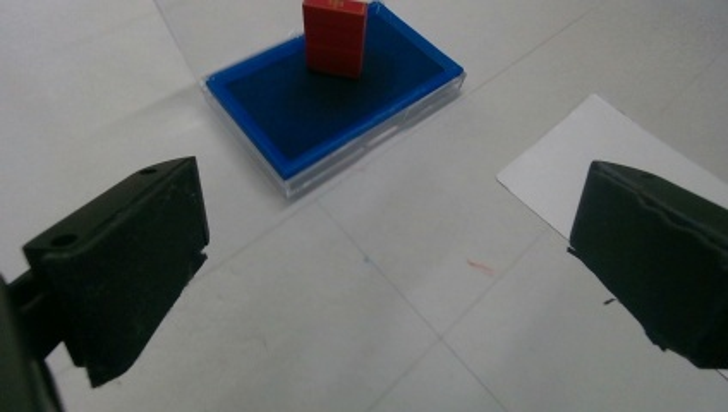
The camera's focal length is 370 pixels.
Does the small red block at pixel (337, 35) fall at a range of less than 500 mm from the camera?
yes
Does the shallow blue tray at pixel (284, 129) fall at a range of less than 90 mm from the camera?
no
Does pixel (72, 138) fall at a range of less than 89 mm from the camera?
no
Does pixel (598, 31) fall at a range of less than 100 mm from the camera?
no
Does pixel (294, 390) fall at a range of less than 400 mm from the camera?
yes
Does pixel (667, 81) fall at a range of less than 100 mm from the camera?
no
